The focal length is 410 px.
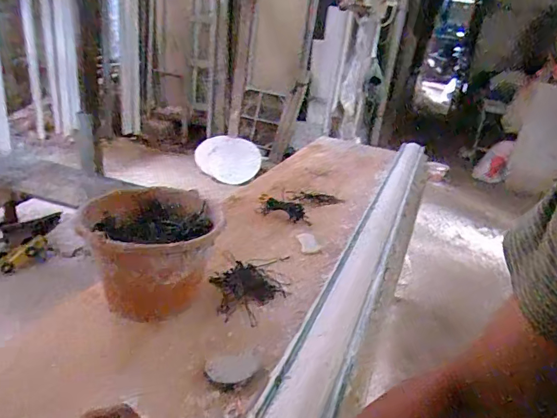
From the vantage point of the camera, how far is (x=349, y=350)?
2.397ft

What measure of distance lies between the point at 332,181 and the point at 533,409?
1.459 metres

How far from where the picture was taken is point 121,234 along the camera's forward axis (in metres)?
0.820

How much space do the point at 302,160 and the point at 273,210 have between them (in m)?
0.652

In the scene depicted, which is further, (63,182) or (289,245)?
(63,182)

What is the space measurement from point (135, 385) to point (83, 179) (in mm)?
1650

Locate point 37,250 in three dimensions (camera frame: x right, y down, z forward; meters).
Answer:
(-1.320, 0.230, 2.290)

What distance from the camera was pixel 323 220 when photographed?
1.363 metres

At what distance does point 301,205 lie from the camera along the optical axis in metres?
1.434

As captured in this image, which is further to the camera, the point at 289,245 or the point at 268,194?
the point at 268,194

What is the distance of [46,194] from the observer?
1989mm

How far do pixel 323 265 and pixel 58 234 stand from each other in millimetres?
1940

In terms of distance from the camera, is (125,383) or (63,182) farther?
(63,182)

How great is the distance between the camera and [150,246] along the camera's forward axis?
0.740m

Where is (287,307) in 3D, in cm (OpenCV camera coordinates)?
(2.2, 22.1, 92.3)

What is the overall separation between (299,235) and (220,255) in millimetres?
288

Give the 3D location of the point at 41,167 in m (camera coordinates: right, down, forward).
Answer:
(-1.207, -0.211, 2.130)

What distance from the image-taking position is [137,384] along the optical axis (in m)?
0.692

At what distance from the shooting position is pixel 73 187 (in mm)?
2075

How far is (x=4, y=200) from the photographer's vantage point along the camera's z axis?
84.64 inches

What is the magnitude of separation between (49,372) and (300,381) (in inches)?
17.14

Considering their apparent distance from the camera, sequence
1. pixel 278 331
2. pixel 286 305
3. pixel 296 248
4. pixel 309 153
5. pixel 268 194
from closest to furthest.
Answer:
pixel 278 331
pixel 286 305
pixel 296 248
pixel 268 194
pixel 309 153

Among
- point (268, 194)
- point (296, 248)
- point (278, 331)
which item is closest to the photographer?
point (278, 331)
